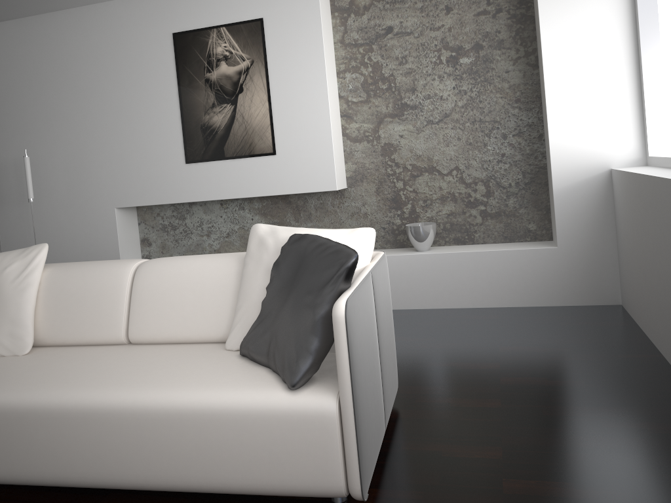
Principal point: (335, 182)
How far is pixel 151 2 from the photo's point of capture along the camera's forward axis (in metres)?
4.44

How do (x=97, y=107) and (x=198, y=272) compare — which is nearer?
(x=198, y=272)

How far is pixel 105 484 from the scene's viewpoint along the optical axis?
189 centimetres

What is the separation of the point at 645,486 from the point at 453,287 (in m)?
2.21

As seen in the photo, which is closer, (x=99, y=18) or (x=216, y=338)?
(x=216, y=338)

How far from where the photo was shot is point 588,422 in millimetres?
2180

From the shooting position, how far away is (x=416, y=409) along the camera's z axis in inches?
95.6

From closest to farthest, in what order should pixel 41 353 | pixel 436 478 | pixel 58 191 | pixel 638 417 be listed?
pixel 436 478
pixel 638 417
pixel 41 353
pixel 58 191

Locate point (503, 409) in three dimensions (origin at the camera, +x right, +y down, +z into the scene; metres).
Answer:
(0.69, 0.93, 2.36)

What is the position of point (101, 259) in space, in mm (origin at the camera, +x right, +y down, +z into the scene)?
(-1899, 629, 4689)

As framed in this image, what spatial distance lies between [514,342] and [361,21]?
2.50m

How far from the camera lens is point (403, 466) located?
1.99 metres

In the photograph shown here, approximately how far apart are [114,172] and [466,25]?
9.63ft

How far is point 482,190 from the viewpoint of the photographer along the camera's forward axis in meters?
4.13

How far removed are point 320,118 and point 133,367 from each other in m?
2.38

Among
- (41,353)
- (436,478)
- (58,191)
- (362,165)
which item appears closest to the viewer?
(436,478)

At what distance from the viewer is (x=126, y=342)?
251 centimetres

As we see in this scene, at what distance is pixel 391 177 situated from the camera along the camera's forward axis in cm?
430

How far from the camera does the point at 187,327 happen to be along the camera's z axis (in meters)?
2.41

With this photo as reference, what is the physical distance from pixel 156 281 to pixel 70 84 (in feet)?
9.31

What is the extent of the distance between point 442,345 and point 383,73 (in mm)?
2033

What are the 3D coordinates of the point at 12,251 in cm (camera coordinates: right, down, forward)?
(-152, 33, 271)

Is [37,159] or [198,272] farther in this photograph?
[37,159]
